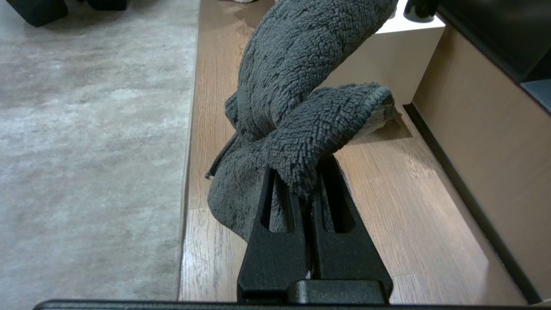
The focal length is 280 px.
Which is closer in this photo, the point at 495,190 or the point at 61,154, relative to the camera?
the point at 495,190

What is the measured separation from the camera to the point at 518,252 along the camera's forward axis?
70.3cm

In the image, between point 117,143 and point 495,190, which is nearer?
point 495,190

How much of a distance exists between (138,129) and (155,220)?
434mm

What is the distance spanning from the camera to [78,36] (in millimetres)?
1576

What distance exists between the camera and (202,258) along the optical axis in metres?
0.795

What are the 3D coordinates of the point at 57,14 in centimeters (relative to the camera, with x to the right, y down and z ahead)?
(-132.5, -83.7, 168.2)

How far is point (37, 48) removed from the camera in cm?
150.9

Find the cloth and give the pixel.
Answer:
[297,107]

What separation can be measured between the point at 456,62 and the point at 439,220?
1.612 ft

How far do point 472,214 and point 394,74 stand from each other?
510 mm

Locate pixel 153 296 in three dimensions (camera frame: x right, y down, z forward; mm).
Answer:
(-319, 382, 719)

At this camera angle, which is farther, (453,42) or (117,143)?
(117,143)

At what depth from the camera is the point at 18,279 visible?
762 millimetres

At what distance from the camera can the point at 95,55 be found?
1.461 m

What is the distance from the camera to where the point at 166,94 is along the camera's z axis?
1252 millimetres

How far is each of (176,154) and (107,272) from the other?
17.21 inches

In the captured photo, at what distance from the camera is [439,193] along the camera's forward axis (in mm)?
916
